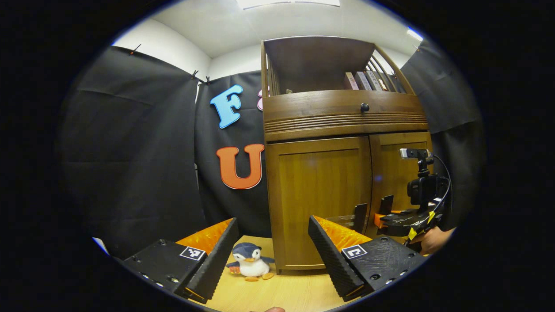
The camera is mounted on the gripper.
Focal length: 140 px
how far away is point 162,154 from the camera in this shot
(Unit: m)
0.557
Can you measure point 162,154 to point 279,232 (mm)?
691
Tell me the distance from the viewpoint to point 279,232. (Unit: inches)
13.3
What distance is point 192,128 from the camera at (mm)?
770
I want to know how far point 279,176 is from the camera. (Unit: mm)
330
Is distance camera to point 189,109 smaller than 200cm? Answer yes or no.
yes
